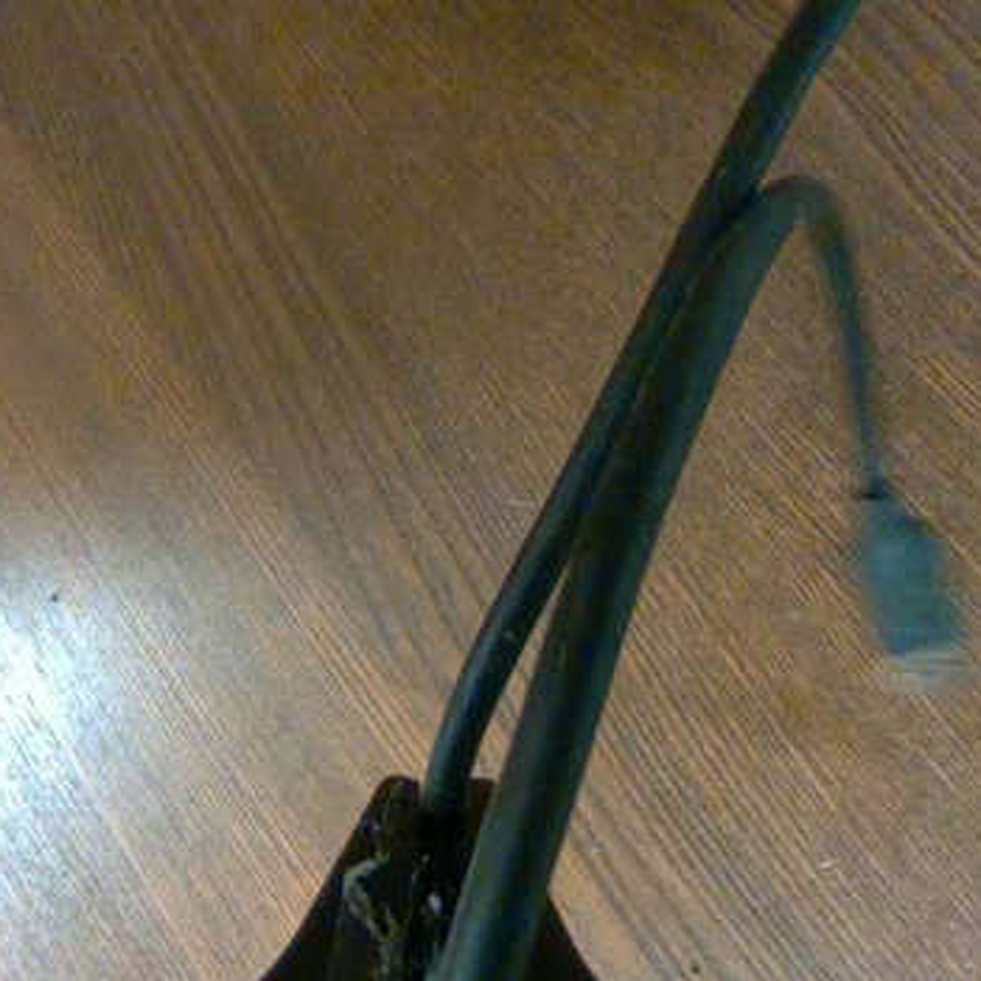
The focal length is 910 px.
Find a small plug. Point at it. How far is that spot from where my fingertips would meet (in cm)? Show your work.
Where the fingertips would meet: at (451, 828), depth ≈ 9.5 cm
Small plug: at (901, 547), depth ≈ 21.4 cm
Forward = object depth - fingertip depth = 21.4 - 9.5 = 11.9 cm
Right of the fingertips ≈ 10.5 cm
Down from the fingertips ≈ -2.4 cm
Straight-line distance = sqrt(forward^2 + right^2 + down^2) = sqrt(11.9^2 + 10.5^2 + (-2.4)^2) = 16.1 cm
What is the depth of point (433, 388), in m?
0.25
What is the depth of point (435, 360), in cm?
25.1
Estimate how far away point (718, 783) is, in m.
0.22
